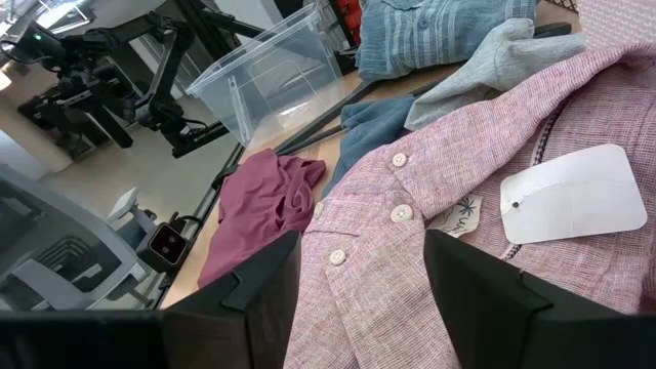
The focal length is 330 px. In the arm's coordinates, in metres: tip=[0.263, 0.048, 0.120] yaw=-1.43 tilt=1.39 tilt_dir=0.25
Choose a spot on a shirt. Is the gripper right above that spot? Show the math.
Shirt: pixel (367, 322)
Going straight down, the gripper lands at: (412, 318)
Gap right in the picture ≈ -0.020 m
Gap up in the picture ≈ 0.006 m
Picture right, in the arm's axes = (cos(yaw), sin(yaw)) = (cos(-1.43), sin(-1.43)) = (0.140, -0.990)
Picture up, in the arm's axes = (-sin(yaw), cos(yaw)) = (0.990, 0.140)
Move = gap right × picture right + gap up × picture up = -0.020 × (0.140, -0.990) + 0.006 × (0.990, 0.140) = (0.003, 0.021) m
Target = tip + move = (0.263, 0.048) + (0.003, 0.021) = (0.266, 0.069) m
Distance to move = √(0.003² + 0.021²) = 0.021 m
Lined up (within 0.02 m)? 0.021 ≥ 0.02, so no
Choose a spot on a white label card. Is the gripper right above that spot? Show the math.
White label card: pixel (572, 198)
Going straight down, the gripper lands at: (412, 318)
Gap right in the picture ≈ 0.077 m
Gap up in the picture ≈ 0.030 m
Picture right, in the arm's axes = (cos(yaw), sin(yaw)) = (cos(-1.43), sin(-1.43)) = (0.140, -0.990)
Picture up, in the arm's axes = (-sin(yaw), cos(yaw)) = (0.990, 0.140)
Move = gap right × picture right + gap up × picture up = 0.077 × (0.140, -0.990) + 0.030 × (0.990, 0.140) = (0.040, -0.072) m
Target = tip + move = (0.263, 0.048) + (0.040, -0.072) = (0.303, -0.024) m
Distance to move = √(0.040² + (-0.072)²) = 0.082 m
Lined up (within 0.02 m)? 0.082 ≥ 0.02, so no
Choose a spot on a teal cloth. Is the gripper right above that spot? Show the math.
Teal cloth: pixel (374, 118)
Going straight down, the gripper lands at: (412, 318)
Gap right in the picture ≈ 0.001 m
Gap up in the picture ≈ 0.311 m
Picture right, in the arm's axes = (cos(yaw), sin(yaw)) = (cos(-1.43), sin(-1.43)) = (0.140, -0.990)
Picture up, in the arm's axes = (-sin(yaw), cos(yaw)) = (0.990, 0.140)
Move = gap right × picture right + gap up × picture up = 0.001 × (0.140, -0.990) + 0.311 × (0.990, 0.140) = (0.308, 0.043) m
Target = tip + move = (0.263, 0.048) + (0.308, 0.043) = (0.571, 0.091) m
Distance to move = √(0.308² + 0.043²) = 0.311 m
Lined up (within 0.02 m)? 0.311 ≥ 0.02, so no
